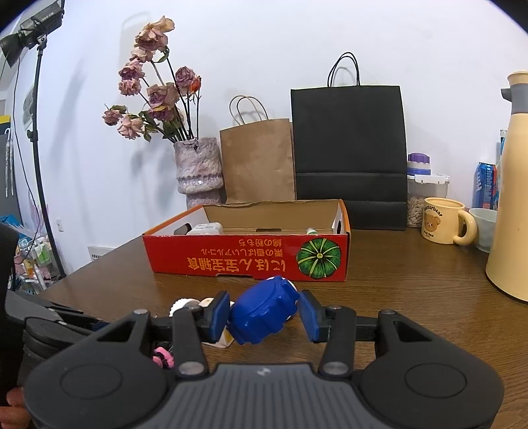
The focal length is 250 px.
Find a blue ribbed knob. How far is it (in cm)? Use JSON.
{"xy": [261, 312], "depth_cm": 11.9}
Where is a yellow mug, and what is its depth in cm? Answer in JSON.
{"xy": [446, 216], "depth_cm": 37.9}
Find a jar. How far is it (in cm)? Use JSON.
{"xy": [422, 186], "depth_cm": 45.7}
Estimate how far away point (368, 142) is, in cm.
46.4
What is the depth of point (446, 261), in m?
0.331
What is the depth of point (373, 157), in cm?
47.1
